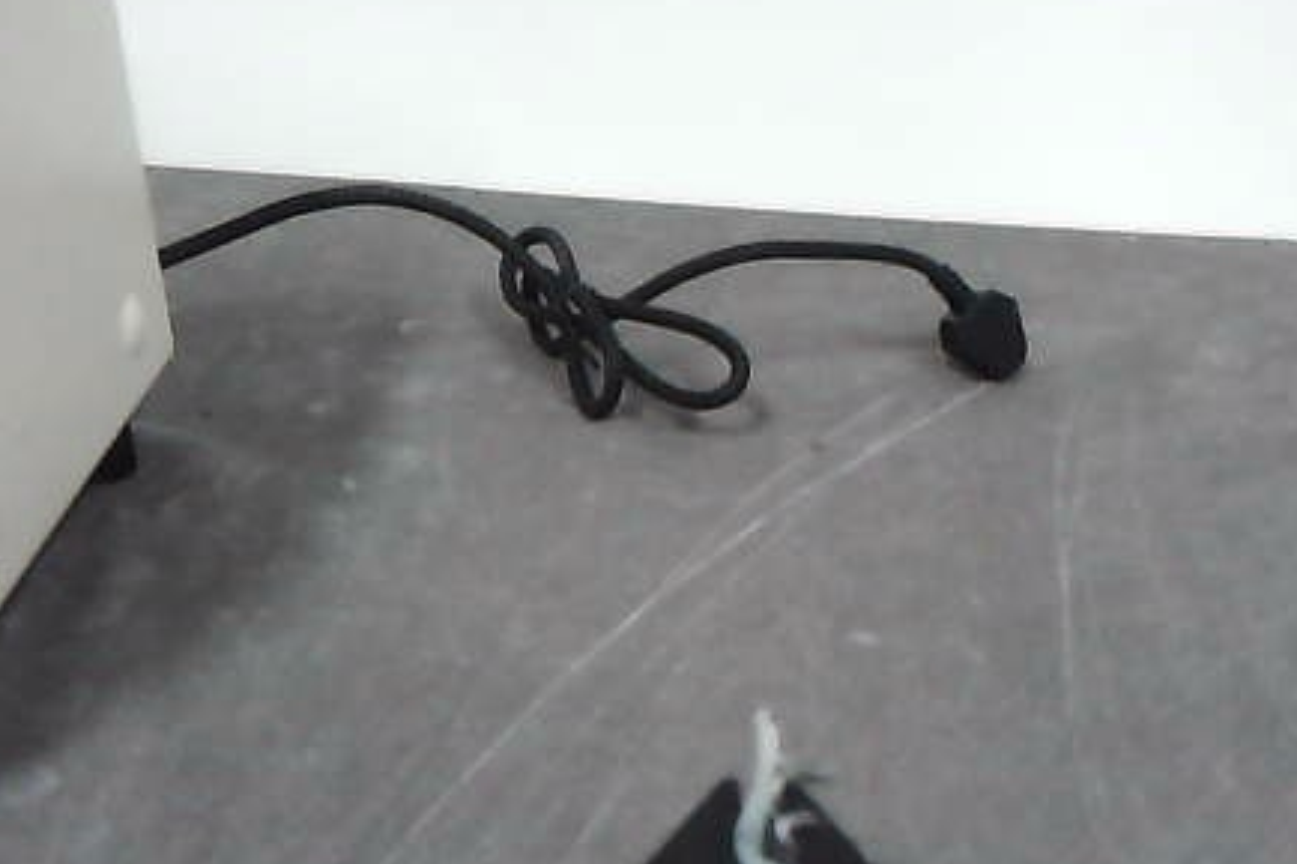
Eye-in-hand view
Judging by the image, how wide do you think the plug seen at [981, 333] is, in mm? Just about 31 mm.
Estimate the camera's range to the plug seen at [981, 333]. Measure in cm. It's about 54.8 cm away.
